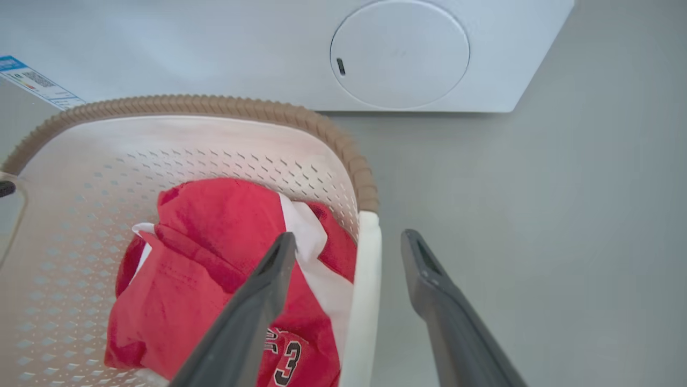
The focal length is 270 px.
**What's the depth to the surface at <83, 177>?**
8.3 inches

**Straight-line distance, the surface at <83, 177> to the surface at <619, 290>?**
18.6 inches

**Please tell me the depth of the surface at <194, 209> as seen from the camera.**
8.2 inches

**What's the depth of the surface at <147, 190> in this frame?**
9.2 inches

